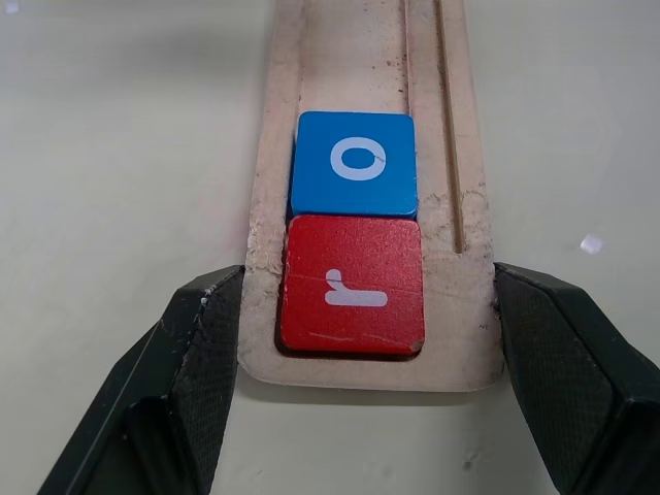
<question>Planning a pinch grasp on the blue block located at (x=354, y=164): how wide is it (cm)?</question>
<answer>Around 3.1 cm, I'd say.</answer>
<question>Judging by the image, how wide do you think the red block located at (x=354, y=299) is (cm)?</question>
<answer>Close to 3.2 cm.</answer>
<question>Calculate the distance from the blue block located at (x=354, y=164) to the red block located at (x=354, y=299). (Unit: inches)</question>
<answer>1.4 in</answer>
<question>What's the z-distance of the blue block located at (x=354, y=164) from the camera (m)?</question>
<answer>The camera is 0.105 m from the blue block located at (x=354, y=164).</answer>
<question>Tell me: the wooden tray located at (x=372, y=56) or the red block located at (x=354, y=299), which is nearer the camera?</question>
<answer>The red block is nearer the lens.</answer>
